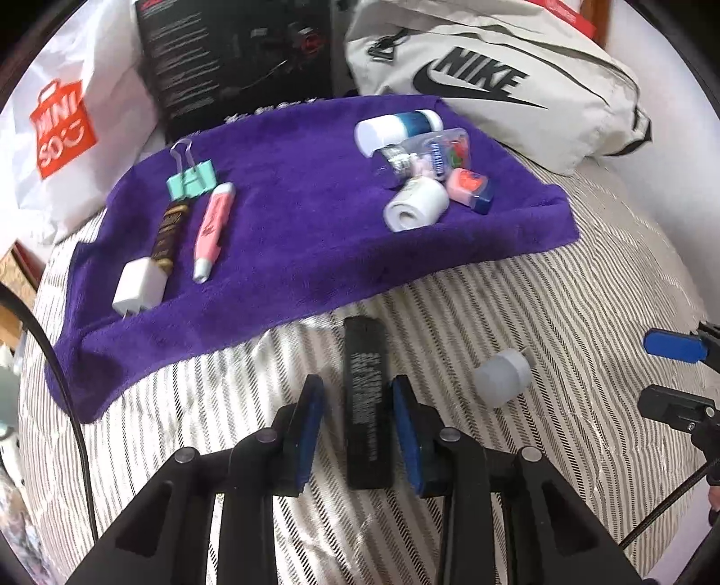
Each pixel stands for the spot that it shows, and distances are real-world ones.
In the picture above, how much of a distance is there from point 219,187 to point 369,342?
163 millimetres

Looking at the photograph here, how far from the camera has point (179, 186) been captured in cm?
18.0

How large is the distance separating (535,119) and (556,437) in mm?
290

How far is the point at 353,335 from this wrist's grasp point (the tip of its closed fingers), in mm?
24

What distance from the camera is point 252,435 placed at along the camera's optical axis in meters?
0.078

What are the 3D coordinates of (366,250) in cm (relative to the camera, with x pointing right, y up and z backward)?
(0.5, 2.7, -11.9)

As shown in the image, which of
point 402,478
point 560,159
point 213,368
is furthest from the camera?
point 560,159

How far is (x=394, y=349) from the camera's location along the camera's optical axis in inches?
5.35

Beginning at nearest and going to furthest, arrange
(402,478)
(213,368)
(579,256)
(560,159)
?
(402,478)
(213,368)
(579,256)
(560,159)

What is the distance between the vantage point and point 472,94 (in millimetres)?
201

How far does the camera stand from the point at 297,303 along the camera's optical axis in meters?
0.129

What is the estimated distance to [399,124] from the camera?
186 millimetres

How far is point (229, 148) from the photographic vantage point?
21.0cm

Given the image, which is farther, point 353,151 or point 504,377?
point 353,151

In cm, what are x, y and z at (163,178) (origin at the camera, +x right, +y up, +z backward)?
(-18.3, 12.8, -19.4)

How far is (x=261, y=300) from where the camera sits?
0.118 meters

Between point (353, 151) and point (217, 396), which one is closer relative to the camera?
point (217, 396)

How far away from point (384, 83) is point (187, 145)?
22.8 cm

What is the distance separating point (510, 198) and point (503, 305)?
9.5cm

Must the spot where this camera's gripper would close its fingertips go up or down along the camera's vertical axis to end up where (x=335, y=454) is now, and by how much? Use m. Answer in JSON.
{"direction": "down", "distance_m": 0.029}

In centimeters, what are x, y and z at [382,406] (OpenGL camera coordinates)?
(1.2, -4.0, -11.3)

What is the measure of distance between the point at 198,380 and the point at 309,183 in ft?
0.514

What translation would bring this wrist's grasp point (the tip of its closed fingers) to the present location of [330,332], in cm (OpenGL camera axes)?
(-1.2, 2.4, -1.0)

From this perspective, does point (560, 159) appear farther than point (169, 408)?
Yes

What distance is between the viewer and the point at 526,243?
15.2cm

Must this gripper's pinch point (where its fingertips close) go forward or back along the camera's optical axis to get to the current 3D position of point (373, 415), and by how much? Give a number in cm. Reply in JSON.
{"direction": "back", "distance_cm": 2.0}

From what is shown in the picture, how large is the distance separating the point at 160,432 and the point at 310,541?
0.314 ft
